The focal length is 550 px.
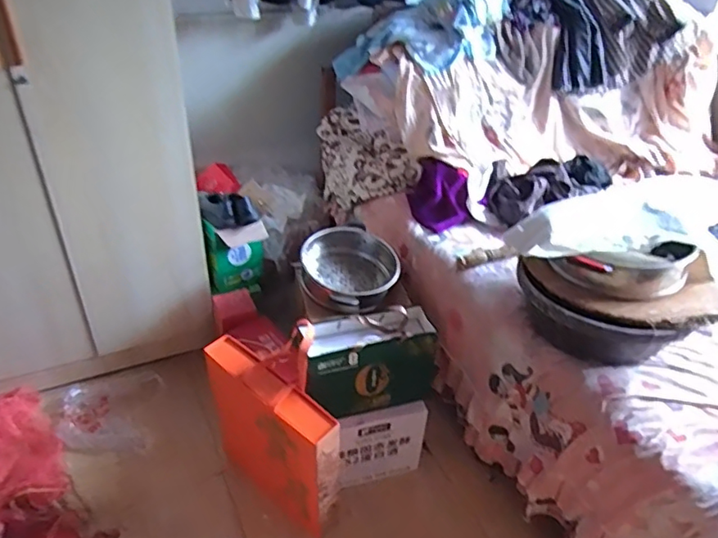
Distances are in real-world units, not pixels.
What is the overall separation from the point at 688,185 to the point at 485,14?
3.483 feet

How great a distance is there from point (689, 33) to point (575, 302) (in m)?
1.642

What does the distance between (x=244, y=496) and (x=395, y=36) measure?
1713 mm

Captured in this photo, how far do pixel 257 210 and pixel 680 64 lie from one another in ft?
5.944

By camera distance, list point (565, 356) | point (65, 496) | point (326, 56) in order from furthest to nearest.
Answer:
point (326, 56) → point (65, 496) → point (565, 356)

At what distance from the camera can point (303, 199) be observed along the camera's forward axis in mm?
2371

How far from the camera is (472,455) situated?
177.3cm

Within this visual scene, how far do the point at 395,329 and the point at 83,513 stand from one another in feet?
3.450

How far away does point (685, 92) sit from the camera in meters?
2.296

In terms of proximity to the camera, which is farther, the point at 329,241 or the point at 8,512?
the point at 329,241

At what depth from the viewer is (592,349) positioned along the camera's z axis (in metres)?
1.334

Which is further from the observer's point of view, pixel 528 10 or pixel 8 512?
pixel 528 10

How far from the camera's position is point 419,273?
6.052 ft

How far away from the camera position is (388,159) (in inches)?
84.70

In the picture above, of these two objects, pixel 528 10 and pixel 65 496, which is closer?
pixel 65 496

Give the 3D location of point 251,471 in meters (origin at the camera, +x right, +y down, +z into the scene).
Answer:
(-0.304, 0.573, 1.554)

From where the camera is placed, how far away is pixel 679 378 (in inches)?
53.50

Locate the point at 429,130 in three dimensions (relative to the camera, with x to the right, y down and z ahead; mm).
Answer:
(258, -510, 2033)

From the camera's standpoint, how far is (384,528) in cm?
175.5

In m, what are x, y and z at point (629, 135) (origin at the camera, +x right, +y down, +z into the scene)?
(1.136, -0.563, 2.343)

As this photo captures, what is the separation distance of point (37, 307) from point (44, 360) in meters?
0.193

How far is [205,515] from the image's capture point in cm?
161.5

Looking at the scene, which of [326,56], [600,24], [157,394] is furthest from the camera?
[326,56]
